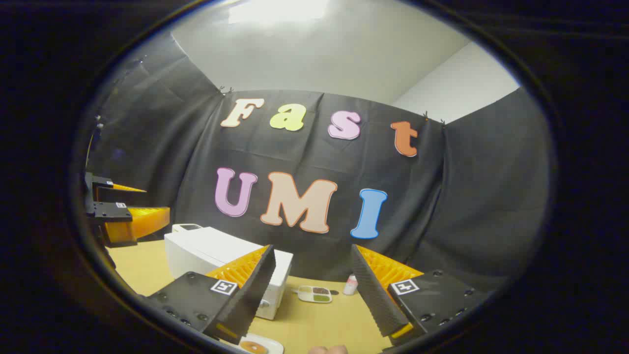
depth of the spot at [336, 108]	91.8 centimetres.
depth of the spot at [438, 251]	59.3 centimetres.
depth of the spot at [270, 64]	133.7 centimetres.
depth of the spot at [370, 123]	88.8 centimetres.
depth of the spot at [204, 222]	78.3 centimetres.
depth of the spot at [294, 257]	76.8 centimetres.
